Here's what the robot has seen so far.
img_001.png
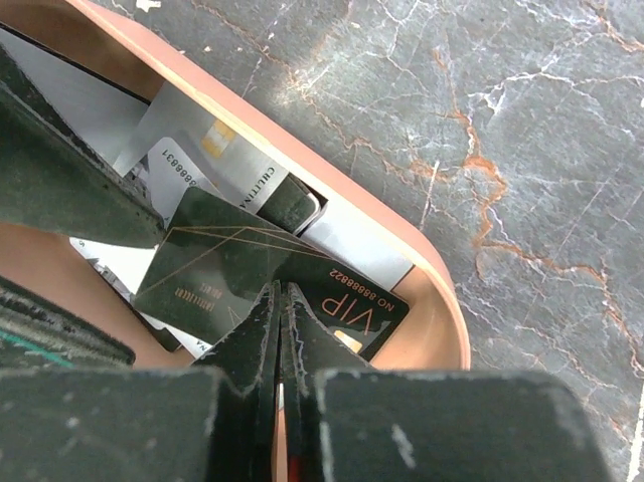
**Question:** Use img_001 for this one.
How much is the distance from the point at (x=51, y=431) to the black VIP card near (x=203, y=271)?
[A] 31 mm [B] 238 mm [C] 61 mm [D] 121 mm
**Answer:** [D]

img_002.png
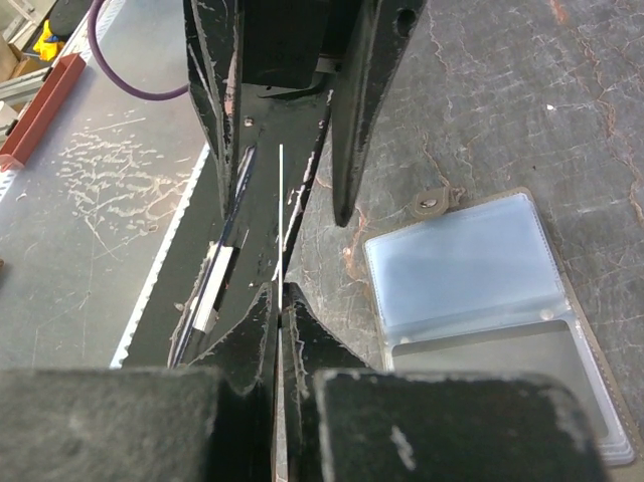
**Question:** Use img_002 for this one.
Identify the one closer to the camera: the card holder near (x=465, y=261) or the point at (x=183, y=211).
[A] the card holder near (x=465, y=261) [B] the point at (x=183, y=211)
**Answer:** [A]

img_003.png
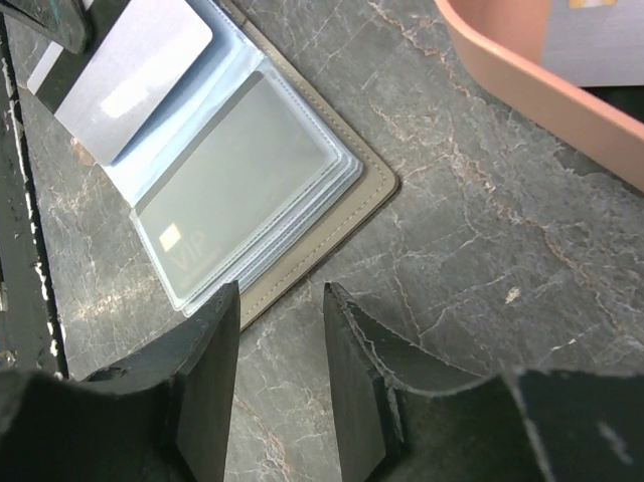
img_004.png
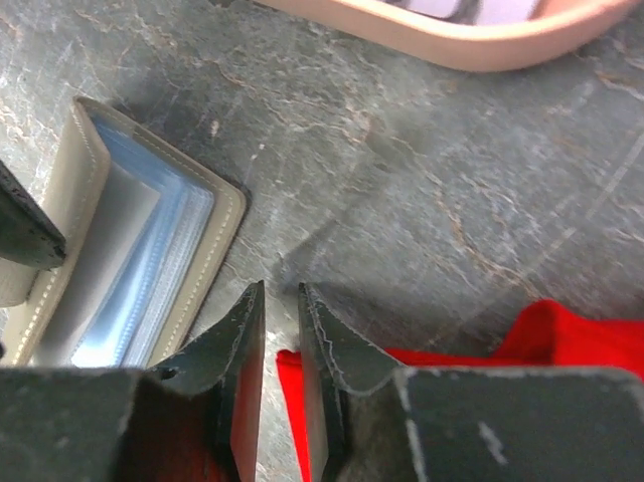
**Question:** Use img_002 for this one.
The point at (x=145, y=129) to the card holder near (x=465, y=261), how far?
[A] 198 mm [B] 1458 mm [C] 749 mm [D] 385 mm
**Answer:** [D]

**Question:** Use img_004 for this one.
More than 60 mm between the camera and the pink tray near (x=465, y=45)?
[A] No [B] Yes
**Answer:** [B]

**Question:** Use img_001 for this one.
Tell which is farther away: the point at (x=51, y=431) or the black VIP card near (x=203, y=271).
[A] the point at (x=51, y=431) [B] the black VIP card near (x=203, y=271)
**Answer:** [B]

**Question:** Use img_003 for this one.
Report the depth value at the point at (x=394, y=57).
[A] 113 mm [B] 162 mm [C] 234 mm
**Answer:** [B]

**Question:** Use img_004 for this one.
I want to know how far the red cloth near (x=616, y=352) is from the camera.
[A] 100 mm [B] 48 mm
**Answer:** [A]

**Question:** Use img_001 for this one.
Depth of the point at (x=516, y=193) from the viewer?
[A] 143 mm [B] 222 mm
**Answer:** [A]

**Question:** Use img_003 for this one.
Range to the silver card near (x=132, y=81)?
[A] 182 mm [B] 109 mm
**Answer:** [A]

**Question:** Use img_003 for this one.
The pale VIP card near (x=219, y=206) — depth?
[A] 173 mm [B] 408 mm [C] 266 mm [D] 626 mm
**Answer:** [A]

